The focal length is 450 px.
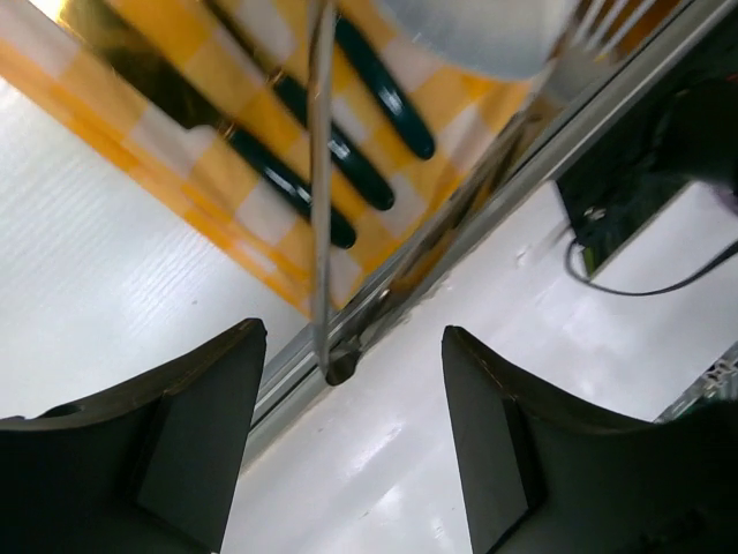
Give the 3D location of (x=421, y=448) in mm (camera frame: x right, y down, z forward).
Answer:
(44, 139, 376)

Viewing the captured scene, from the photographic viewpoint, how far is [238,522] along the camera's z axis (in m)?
0.311

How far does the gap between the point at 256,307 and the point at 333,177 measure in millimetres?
80

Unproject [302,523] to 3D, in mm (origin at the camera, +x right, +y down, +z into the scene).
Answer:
(-52, 188, 350)

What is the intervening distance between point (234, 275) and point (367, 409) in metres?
0.144

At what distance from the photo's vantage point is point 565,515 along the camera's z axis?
0.060 meters

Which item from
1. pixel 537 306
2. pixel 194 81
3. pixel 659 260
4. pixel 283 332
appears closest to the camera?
pixel 194 81

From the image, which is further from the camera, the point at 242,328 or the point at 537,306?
the point at 537,306

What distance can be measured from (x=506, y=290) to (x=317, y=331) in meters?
0.142

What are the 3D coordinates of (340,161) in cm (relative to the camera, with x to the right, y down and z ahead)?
(-1.3, -5.6, 21.1)

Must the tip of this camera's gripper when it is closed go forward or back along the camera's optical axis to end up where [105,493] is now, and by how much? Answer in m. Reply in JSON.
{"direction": "back", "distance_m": 0.087}

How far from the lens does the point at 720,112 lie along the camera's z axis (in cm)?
27.2

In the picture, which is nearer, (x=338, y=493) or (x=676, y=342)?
(x=338, y=493)

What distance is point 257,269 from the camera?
223 millimetres

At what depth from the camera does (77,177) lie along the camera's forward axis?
0.172 meters

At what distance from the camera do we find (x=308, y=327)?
0.264 m

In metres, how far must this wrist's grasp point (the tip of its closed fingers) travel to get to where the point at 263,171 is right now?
0.090

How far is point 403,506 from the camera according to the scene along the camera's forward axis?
41.1 centimetres

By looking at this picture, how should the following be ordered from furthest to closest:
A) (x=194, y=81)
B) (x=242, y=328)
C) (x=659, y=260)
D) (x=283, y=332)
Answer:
(x=659, y=260)
(x=283, y=332)
(x=194, y=81)
(x=242, y=328)

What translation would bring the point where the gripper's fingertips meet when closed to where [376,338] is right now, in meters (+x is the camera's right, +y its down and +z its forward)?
(0.011, 0.019, 0.136)

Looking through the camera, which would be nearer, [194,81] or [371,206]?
[194,81]

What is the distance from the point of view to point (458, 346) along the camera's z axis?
4.67 inches

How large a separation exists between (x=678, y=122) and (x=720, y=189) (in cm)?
5.0

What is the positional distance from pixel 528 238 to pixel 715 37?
0.177m

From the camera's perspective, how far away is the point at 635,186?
32.8 centimetres

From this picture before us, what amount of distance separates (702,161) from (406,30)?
23.0 cm

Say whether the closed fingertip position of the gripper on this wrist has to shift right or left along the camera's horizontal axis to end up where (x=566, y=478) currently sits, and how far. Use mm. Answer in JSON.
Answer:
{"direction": "right", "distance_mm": 30}
